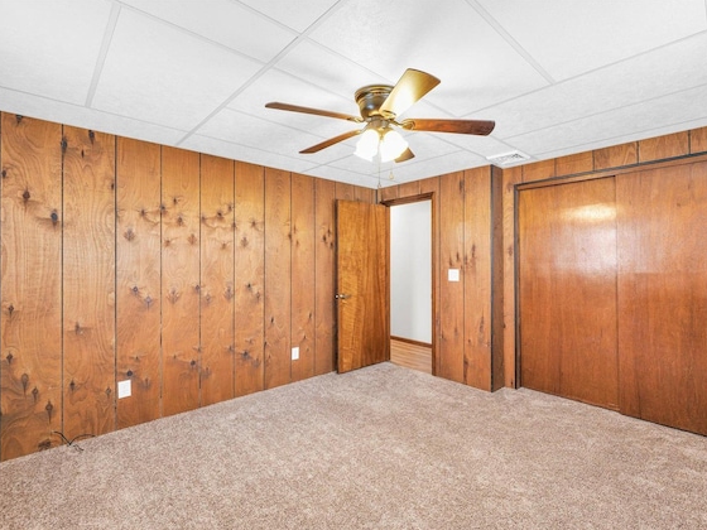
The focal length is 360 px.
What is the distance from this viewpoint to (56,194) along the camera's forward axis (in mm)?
2643

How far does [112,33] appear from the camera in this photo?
161 centimetres

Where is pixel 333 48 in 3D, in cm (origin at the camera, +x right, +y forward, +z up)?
(-9, 166, 100)

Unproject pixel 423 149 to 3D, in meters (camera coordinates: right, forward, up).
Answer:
(0.61, 3.06, 0.99)

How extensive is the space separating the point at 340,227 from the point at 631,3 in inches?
124

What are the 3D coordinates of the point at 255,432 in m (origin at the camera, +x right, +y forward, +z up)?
(-0.75, 2.82, -1.29)

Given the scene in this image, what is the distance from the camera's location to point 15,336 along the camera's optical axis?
8.22 feet

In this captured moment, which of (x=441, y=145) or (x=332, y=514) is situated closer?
(x=332, y=514)

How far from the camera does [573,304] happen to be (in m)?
3.32

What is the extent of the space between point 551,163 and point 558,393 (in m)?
2.24

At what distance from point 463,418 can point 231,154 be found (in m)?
3.08

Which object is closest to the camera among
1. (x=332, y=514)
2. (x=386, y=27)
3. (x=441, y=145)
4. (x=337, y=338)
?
(x=386, y=27)

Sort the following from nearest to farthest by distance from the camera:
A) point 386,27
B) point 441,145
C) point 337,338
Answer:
point 386,27
point 441,145
point 337,338

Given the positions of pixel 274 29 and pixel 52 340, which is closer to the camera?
pixel 274 29

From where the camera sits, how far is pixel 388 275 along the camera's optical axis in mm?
4698

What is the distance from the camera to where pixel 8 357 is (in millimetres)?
2479

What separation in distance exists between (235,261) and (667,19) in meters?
3.35

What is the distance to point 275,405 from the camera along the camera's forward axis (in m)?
3.32

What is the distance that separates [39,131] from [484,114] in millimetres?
3033

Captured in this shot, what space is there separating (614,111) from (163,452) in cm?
381

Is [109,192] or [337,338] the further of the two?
[337,338]

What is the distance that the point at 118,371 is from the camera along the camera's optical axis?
2.89 metres

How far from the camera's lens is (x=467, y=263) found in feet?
12.4
